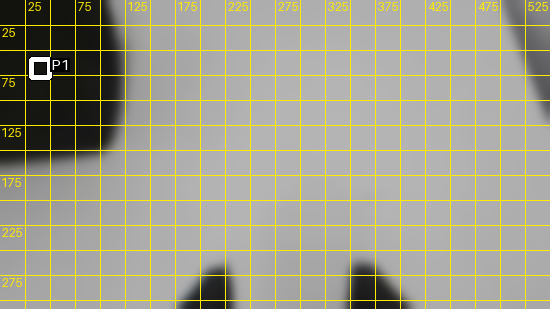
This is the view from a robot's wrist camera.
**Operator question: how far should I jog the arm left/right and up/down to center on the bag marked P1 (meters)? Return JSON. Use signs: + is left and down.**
{"left_m": 0.168, "down_m": -0.021}

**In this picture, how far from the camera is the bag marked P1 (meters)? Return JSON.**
{"estimate_m": 0.334}

